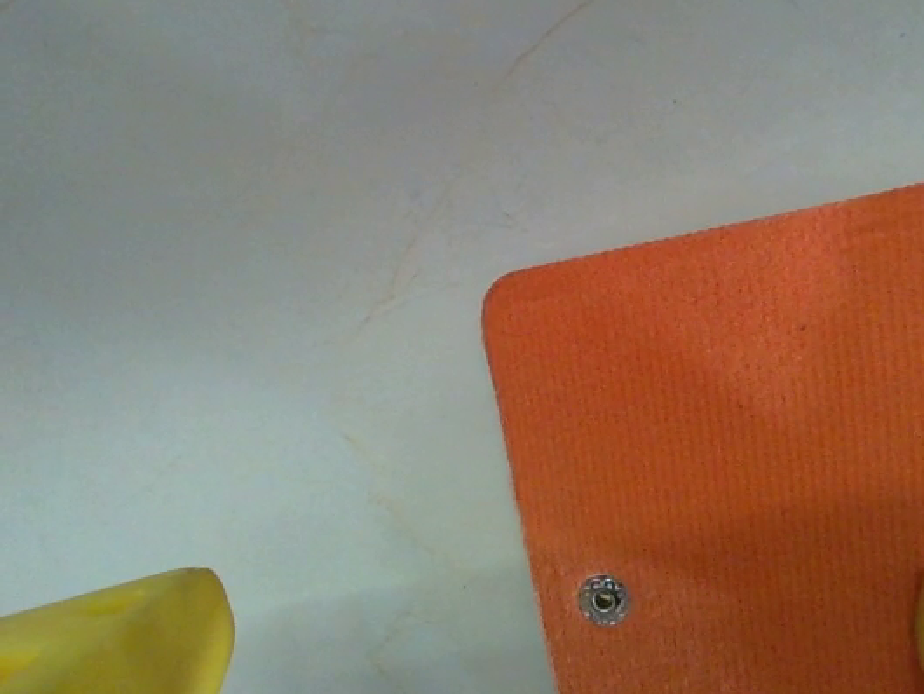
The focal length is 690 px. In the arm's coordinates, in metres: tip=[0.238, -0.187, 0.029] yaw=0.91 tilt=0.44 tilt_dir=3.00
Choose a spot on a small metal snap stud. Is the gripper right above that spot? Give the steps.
Small metal snap stud: at (602, 597)
Where the gripper would land: (588, 568)
Offset right in the picture ~ 0.002 m
Offset up in the picture ~ -0.005 m
Picture right, in the arm's axes = (cos(yaw), sin(yaw)) = (cos(0.91), sin(0.91)) = (0.614, 0.790)
Picture up, in the arm's axes = (-sin(yaw), cos(yaw)) = (-0.790, 0.614)
Move = offset right * picture right + offset up * picture up = 0.002 * (0.614, 0.790) + (-0.005) * (-0.790, 0.614) = (0.005, -0.001) m
New position = tip + move = (0.238, -0.187) + (0.005, -0.001) = (0.243, -0.188) m
Distance to move = sqrt(0.005**2 + (-0.001)**2) = 0.005 m
Lined up (within 0.02 m)? 0.005 < 0.02, so yes
